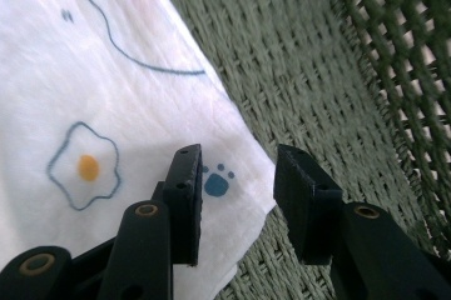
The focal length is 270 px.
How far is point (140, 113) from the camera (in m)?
0.13
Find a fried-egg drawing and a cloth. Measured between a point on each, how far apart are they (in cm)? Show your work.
Fried-egg drawing: pixel (83, 173), depth ≈ 12.3 cm
Cloth: pixel (87, 91), depth ≈ 12.4 cm
Gap in the image plane ≈ 3.7 cm
Depth gap = 12.4 − 12.3 = 0.1 cm
Total distance = √(gap in the image plane² + depth gap²) = √(3.7² + 0.1²) = 3.7 cm
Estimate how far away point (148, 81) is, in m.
0.13
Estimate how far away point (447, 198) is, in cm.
15.9
